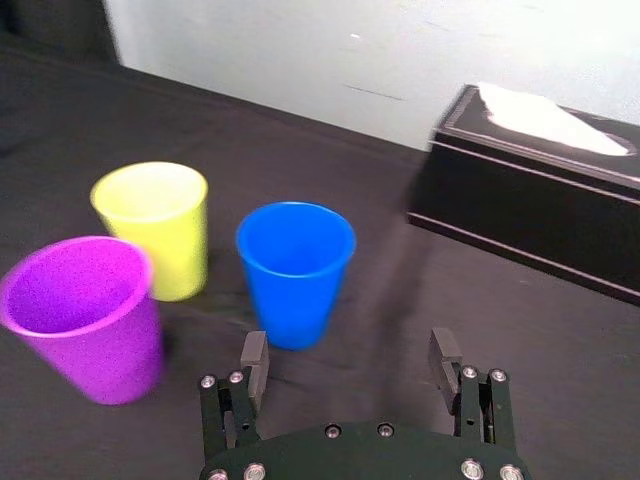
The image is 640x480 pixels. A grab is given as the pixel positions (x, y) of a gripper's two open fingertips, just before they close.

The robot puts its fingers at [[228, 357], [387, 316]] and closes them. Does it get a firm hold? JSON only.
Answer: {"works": false, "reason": "slips"}

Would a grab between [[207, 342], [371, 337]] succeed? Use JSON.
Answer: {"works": false, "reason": "misses"}

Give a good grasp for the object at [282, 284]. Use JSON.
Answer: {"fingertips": [[224, 269], [364, 275]]}

